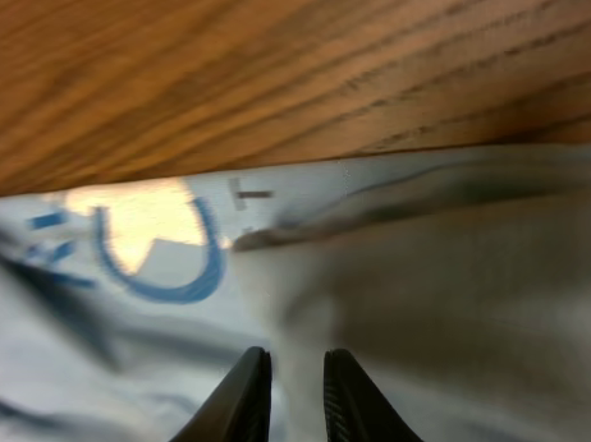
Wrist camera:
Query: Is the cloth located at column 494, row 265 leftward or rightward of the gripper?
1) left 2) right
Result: 2) right
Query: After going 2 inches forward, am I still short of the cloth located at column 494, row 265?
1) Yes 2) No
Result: 2) No
